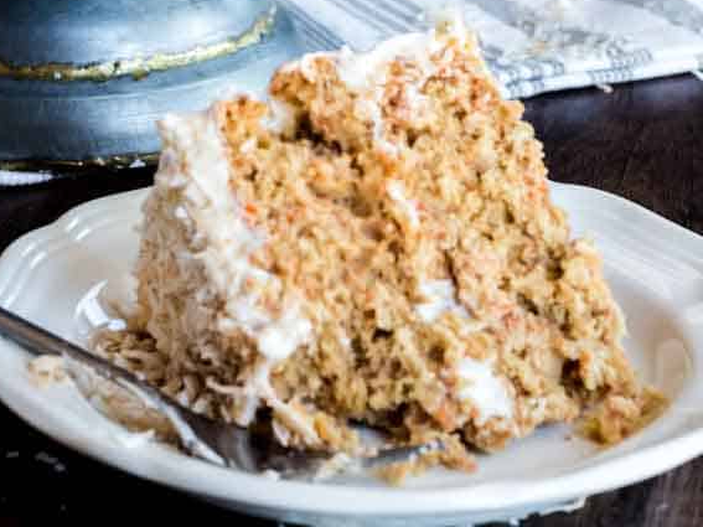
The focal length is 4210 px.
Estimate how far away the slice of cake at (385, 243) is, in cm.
123.0
